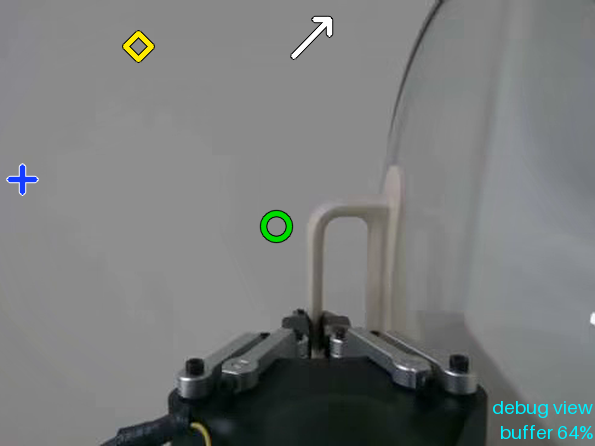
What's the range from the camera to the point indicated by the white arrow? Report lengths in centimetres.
47.8 centimetres
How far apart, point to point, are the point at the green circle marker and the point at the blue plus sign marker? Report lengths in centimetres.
33.2 centimetres
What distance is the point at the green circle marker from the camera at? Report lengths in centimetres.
52.4 centimetres
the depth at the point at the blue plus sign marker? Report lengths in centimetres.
50.3 centimetres
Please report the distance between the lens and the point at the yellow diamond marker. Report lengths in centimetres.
47.6 centimetres
